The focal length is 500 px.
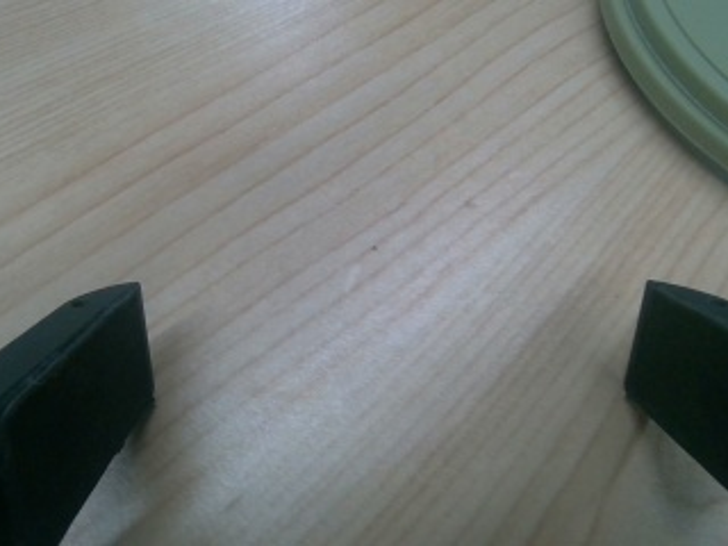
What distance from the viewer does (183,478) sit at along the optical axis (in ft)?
0.286

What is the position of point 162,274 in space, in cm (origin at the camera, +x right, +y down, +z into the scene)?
(-4.4, 0.0, 10.5)

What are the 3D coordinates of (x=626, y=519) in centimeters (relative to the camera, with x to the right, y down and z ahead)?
(4.6, 4.3, 8.8)

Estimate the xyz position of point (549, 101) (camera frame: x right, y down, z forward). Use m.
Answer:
(0.048, -0.045, 0.132)

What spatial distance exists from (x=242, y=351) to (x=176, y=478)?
2.6cm

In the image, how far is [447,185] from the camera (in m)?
0.118

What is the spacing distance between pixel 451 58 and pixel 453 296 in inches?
2.84

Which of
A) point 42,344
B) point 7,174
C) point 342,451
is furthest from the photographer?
point 7,174

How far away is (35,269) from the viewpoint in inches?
4.10

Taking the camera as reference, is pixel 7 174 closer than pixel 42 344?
No

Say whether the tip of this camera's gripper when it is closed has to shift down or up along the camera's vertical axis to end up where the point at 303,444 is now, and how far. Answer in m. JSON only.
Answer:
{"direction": "down", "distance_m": 0.024}

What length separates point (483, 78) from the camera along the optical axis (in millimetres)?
135

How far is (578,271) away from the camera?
0.359ft

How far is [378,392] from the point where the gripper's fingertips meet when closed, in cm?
2.4

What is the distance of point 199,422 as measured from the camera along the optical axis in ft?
0.301

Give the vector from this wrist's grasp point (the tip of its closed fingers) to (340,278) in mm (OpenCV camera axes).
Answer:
(-9, -6, -8)

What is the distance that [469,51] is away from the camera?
0.139m

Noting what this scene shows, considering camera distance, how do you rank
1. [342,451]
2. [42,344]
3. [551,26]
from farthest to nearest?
[551,26], [342,451], [42,344]

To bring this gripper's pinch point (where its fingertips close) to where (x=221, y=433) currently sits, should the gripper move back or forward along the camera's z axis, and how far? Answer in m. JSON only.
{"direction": "back", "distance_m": 0.023}

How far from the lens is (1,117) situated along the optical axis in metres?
0.123

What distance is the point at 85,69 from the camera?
0.431ft

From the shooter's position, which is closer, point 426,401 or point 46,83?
point 426,401

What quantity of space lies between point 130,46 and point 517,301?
12.4cm

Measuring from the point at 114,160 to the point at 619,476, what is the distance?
128 mm

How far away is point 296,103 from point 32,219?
7.0cm

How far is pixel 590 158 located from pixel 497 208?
0.029 meters
